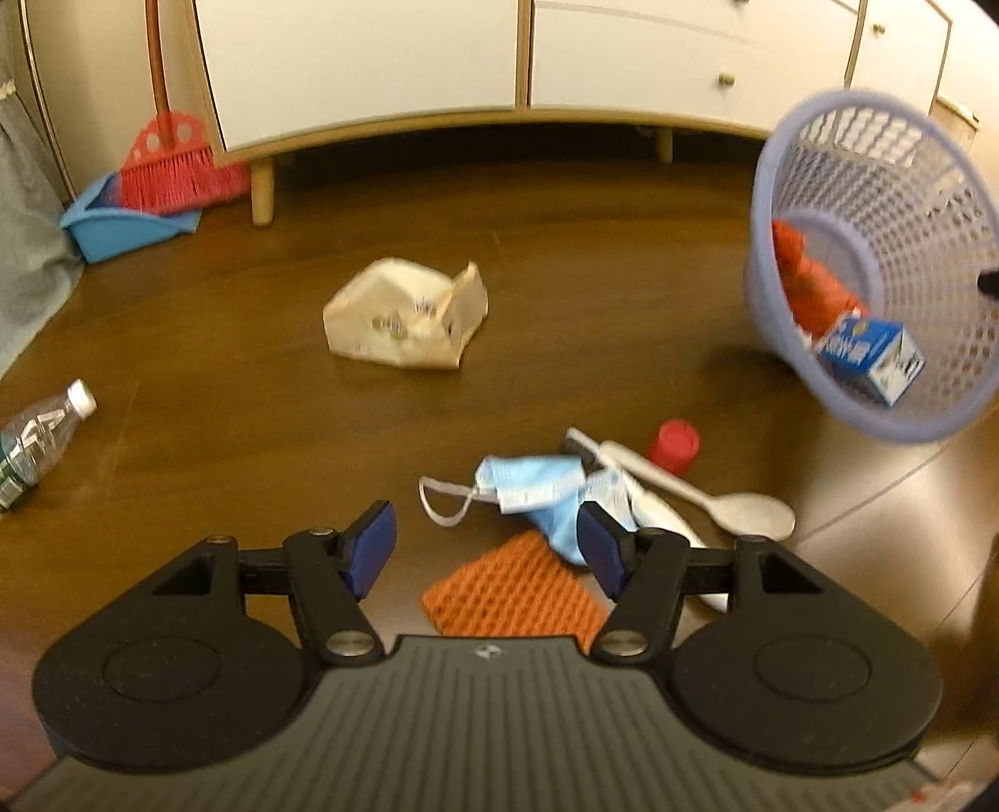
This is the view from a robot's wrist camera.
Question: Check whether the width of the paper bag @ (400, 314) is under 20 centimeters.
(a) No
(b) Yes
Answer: (b)

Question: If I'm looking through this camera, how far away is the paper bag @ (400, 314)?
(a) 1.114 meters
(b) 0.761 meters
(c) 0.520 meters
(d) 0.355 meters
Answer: (d)

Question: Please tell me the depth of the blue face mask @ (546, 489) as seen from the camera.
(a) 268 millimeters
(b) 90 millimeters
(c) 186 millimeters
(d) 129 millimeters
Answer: (a)

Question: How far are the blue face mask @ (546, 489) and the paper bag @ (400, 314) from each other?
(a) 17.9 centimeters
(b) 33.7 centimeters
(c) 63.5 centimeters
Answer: (a)

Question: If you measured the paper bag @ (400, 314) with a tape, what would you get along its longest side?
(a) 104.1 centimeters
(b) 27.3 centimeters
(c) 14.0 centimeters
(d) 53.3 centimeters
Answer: (c)

